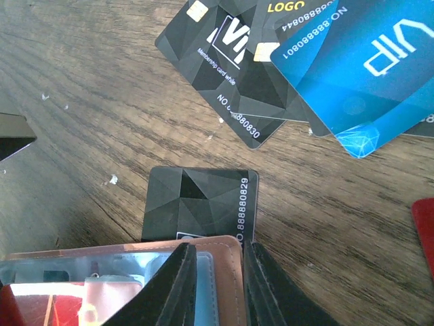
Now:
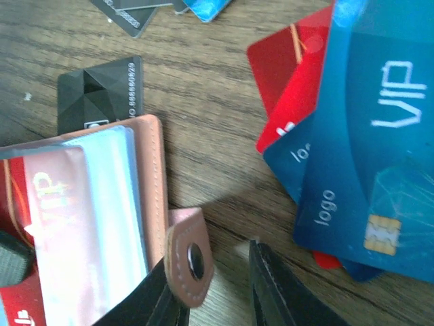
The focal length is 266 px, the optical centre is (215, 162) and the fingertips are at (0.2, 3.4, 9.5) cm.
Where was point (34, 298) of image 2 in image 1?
out of view
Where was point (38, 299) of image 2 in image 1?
out of view
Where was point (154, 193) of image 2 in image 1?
out of view
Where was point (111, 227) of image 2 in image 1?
out of view
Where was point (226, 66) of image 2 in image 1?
[377, 216]
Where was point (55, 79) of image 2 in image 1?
[148, 170]
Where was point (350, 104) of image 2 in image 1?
out of view
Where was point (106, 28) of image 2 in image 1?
[215, 128]
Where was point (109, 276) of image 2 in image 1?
out of view
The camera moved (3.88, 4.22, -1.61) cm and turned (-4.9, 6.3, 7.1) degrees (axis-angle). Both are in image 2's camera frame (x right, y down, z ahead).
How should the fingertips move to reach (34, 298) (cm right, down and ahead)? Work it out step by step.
Same point in image 1: out of view, so can't triangulate
Depth ≈ 12.2 cm
Right of the camera = (x - centre x) · depth / focal length = (34 - 215) · 12.2 / 266 = -8.3 cm
Down from the camera = (y - centre y) · depth / focal length = (298 - 162) · 12.2 / 266 = 6.2 cm
From the fingertips = (right, down, depth) - fingertips = (-8.3, 6.2, 12.2) - (0.2, 3.4, 9.5) = (-8.5, 2.8, 2.7) cm
Would the fingertips close on that exact spot? no
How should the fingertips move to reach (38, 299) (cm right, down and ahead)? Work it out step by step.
Same point in image 1: out of view, so can't triangulate
Depth ≈ 12.2 cm
Right of the camera ≈ -8.3 cm
Down from the camera ≈ 6.4 cm
From the fingertips = (right, down, depth) - fingertips = (-8.3, 6.4, 12.2) - (0.2, 3.4, 9.5) = (-8.5, 3.0, 2.7) cm
Would the fingertips close on that exact spot? no
